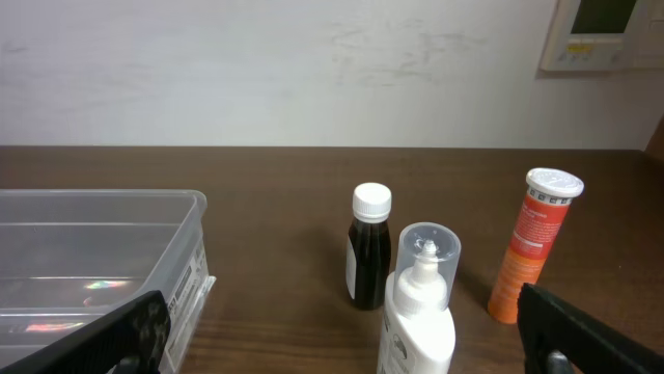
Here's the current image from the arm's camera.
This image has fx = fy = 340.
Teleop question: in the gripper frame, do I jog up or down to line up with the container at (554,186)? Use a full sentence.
In the gripper frame, the vertical direction toward the container at (554,186) is down.
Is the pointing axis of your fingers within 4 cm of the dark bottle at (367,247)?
no
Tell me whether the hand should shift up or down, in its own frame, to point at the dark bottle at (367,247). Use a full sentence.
To aim directly at the dark bottle at (367,247), the end effector must shift, in its own frame, down.
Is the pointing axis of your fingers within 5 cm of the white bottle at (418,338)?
no
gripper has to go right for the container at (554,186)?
yes
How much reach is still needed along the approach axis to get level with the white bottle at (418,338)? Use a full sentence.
Depth-wise, along the approach, the white bottle at (418,338) lies in front of the fingers by 5.1 cm.
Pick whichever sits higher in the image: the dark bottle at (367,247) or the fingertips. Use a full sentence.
In the image, the dark bottle at (367,247) appears higher than the fingertips.
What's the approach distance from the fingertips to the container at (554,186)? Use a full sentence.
Along the gripper's pointing direction, the container at (554,186) lies ahead of the fingertips by 13.4 cm.
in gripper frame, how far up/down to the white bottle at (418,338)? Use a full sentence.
The TCP, moving up or down in the tool frame to center on the white bottle at (418,338), needs to go 6.9 cm down.
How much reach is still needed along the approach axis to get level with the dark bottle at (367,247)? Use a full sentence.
The remaining forward travel before the fingers are even with the dark bottle at (367,247) is 15.5 cm.
